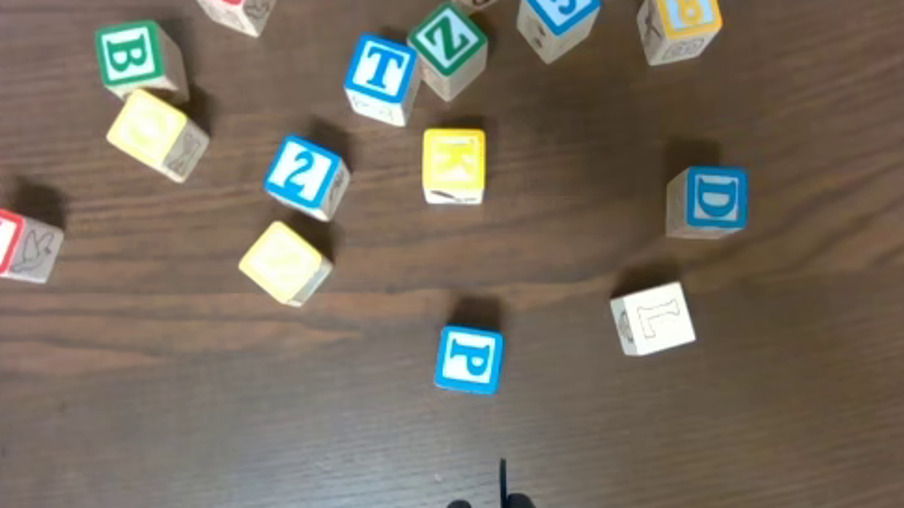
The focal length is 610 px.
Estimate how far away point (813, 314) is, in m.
0.334
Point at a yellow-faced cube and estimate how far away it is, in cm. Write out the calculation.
Pixel: (452, 146)
Endpoints: (454, 129), (454, 202)
Apparent size = 202 - 129 = 73 px
Actual size ≈ 3.6 cm
Distance from the camera = focal length × actual size / apparent size = 610 × 3.6 / 73 = 30.1 cm
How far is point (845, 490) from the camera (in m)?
0.331
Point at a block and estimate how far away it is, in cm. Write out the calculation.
Pixel: (154, 133)
Endpoints: (144, 163), (175, 108)
Apparent size = √((175 - 144)² + (163 - 108)²) = 63 px
Actual size ≈ 3.1 cm
Distance from the camera = focal length × actual size / apparent size = 610 × 3.1 / 63 = 30.0 cm
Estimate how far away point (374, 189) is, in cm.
32.9
